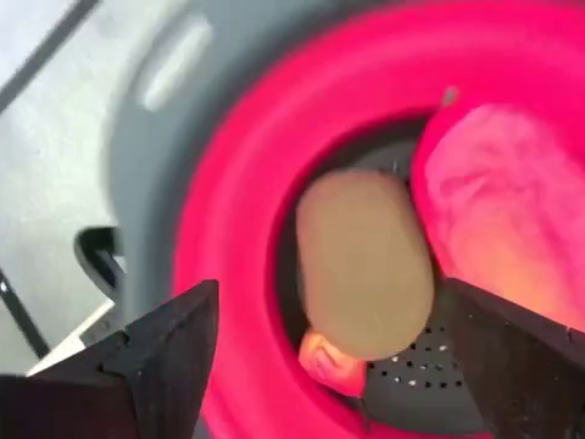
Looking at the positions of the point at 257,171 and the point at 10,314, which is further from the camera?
the point at 10,314

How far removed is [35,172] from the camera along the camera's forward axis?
145.9 centimetres

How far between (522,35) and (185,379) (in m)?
0.132

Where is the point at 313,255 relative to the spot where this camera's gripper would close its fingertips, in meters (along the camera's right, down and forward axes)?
(-0.002, -0.006, 0.043)

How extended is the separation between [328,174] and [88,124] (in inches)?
57.86

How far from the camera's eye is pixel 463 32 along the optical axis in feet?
0.398

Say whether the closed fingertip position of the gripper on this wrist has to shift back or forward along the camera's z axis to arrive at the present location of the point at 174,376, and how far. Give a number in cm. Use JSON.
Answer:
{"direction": "back", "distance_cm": 3.4}

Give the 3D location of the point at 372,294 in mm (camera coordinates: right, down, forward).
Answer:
(30, 28, 147)

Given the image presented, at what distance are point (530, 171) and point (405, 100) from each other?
5.0cm

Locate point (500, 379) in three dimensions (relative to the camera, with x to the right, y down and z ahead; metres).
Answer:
(0.042, 0.033, 0.080)

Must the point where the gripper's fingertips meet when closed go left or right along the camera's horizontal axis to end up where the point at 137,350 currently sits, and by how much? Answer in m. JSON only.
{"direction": "left", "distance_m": 0.036}

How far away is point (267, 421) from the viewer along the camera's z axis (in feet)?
0.494

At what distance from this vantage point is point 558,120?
0.125 m

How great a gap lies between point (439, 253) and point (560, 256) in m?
0.034

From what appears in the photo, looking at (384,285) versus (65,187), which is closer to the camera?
(384,285)

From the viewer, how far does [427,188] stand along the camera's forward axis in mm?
131

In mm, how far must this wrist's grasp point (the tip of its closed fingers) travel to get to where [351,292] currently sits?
42

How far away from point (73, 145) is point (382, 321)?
5.064 ft

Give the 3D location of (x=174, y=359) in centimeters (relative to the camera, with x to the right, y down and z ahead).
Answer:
(-2.3, 2.7, 7.6)

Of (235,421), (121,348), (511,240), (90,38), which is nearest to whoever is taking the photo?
(121,348)

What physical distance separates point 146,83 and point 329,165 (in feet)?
0.264

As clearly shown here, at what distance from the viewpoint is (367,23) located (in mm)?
120

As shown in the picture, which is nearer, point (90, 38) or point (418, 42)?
point (418, 42)

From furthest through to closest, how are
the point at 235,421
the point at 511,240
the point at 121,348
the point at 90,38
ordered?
the point at 90,38, the point at 235,421, the point at 511,240, the point at 121,348

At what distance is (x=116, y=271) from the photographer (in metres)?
0.352

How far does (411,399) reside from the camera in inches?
7.06

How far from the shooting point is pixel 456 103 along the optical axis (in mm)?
133
